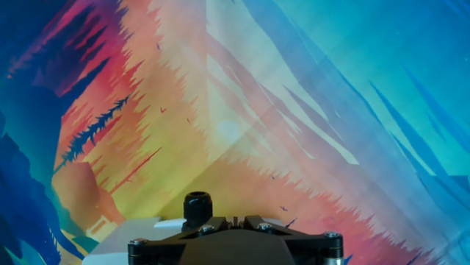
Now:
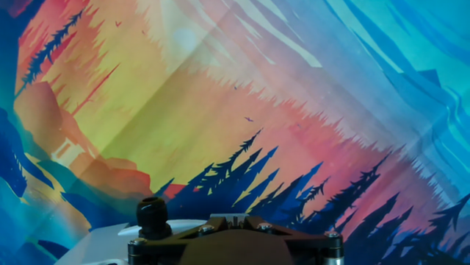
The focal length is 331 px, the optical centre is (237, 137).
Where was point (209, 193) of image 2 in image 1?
out of view
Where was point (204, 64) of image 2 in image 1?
[244, 154]
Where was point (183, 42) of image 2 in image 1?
[225, 132]
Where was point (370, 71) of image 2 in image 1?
[404, 171]
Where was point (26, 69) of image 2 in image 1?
[66, 147]
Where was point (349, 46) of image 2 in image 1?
[387, 147]
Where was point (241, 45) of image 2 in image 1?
[282, 138]
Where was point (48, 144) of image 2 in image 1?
[84, 221]
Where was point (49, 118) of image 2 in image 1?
[87, 195]
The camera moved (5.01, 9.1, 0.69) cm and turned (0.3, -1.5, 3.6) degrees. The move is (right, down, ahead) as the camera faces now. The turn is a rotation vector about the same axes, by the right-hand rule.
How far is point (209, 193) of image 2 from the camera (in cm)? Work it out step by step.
Match in image 1: out of view, so can't triangulate
Depth ≈ 34.8 cm
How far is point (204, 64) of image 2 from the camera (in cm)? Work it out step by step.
Match in image 1: (244, 154)
Lens distortion: small
With the camera's turn undone = (244, 154) rotated by (-0.3, 1.5, -3.6) degrees = (254, 155)
Shift in y = 155 - 64 = 91 px
Pixels from centre = 155 - 137 = 18 px
Depth = (focal length × move down - pixels from centre × move ahead) / shift = (331 × 9.1 - 18 × 0.69) / 91 = (3012.1 - 12.42) / 91 = 2999.68 / 91 = 33.0 cm
